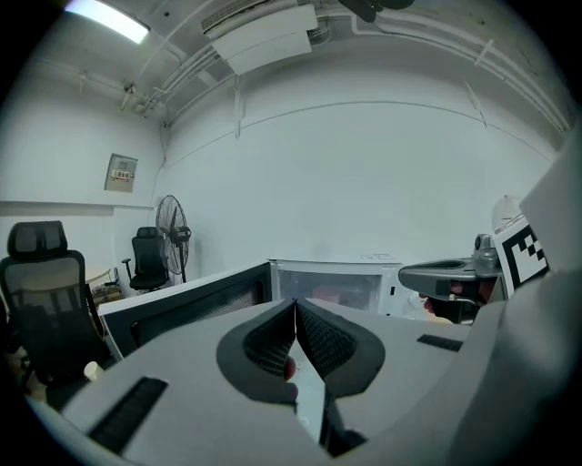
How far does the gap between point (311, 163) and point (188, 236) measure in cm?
133.5

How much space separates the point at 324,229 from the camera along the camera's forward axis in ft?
3.20

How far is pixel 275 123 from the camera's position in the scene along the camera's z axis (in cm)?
106.3

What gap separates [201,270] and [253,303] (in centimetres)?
146.7

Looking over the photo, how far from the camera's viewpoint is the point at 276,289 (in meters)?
0.37

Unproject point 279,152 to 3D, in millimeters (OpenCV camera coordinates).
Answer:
(-105, -674, 1061)

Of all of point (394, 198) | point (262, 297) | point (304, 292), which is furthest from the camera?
point (394, 198)

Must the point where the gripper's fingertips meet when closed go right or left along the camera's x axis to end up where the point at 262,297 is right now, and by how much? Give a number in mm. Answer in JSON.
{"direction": "left", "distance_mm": 85}

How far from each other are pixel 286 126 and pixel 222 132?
808 millimetres

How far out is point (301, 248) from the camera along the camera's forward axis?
1.03 m

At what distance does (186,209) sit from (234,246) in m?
0.90

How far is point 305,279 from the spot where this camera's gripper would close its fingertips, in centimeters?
51.6

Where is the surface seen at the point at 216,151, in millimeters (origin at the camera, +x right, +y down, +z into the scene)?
(-834, -897, 1285)

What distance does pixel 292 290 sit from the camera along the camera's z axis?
554mm

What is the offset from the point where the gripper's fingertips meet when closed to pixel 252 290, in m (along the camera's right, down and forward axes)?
(-0.105, 0.090, 0.203)

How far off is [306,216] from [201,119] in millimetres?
2032

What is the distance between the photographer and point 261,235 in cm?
113.1

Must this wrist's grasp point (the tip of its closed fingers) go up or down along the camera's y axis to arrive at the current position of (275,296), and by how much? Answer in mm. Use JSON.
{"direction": "down", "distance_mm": 131}

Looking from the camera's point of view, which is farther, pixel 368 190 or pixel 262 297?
pixel 368 190

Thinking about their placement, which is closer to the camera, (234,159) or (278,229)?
(278,229)

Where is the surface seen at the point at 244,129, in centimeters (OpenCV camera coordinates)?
(-48.9, -105.0, 117.0)

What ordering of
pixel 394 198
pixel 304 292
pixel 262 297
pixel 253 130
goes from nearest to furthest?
pixel 262 297
pixel 304 292
pixel 394 198
pixel 253 130

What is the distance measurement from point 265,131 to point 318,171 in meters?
0.66

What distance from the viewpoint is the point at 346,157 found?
0.90 meters

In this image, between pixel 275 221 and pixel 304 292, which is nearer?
pixel 304 292

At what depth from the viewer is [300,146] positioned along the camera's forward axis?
1.00m

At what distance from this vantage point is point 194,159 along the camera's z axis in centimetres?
141.8
